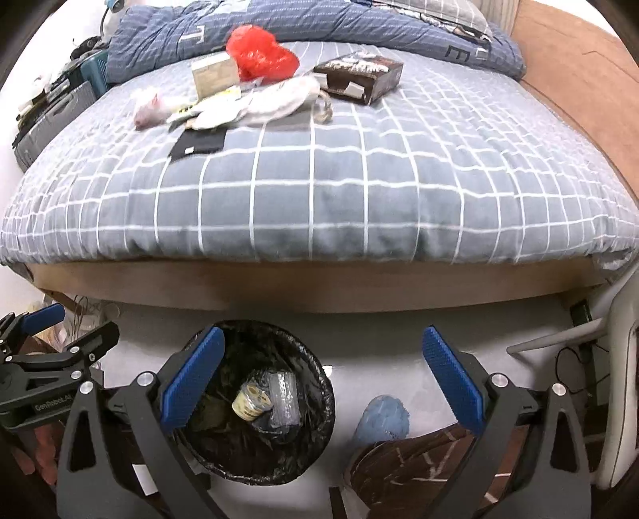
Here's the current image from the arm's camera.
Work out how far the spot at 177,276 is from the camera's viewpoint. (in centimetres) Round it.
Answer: 29 centimetres
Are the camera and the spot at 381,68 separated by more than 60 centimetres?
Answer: nope
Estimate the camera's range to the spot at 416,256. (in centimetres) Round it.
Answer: 22 centimetres
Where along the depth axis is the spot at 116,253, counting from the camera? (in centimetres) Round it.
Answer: 20 centimetres
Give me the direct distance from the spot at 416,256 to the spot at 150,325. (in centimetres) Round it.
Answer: 78 centimetres
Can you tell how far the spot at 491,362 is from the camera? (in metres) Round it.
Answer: 0.58 metres
